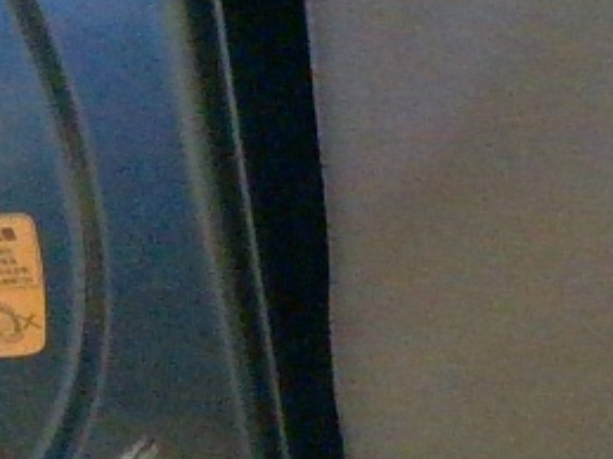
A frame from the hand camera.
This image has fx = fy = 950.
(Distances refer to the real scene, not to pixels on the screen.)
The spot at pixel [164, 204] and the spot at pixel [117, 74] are 4.7 centimeters apart.
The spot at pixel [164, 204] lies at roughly 33.0 centimeters from the camera.
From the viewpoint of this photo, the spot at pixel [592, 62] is 29.3 centimeters away.
